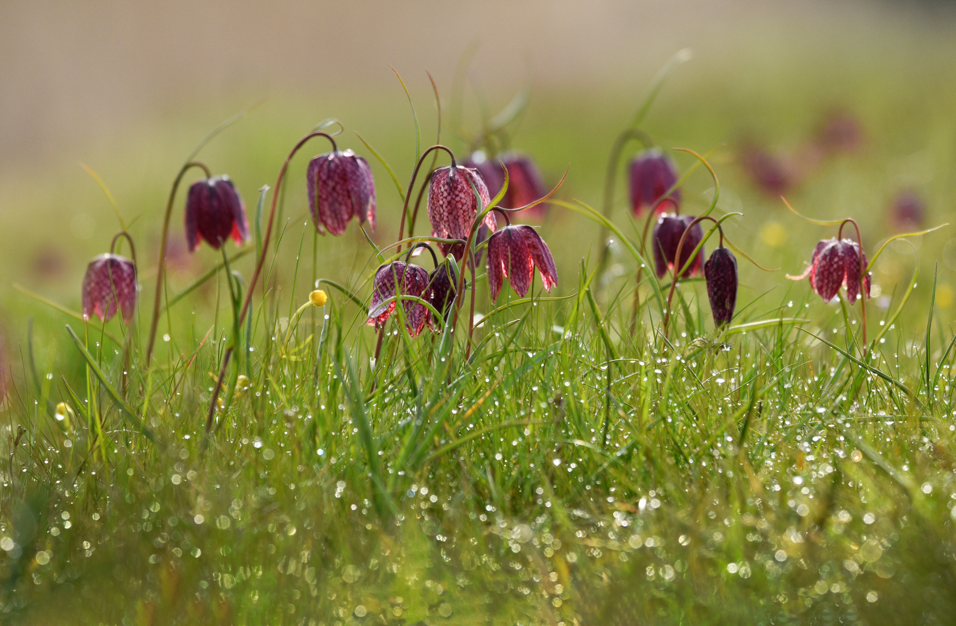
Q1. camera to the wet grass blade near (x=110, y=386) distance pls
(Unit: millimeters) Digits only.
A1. 466

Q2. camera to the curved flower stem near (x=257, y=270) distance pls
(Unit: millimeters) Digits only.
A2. 506

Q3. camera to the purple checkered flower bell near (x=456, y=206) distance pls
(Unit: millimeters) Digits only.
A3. 510

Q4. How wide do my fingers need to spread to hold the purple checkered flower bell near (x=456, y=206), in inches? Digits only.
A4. 1.1

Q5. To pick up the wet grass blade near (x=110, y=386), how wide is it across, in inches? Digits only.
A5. 0.1

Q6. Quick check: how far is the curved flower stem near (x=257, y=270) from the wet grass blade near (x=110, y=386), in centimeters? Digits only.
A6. 8.0

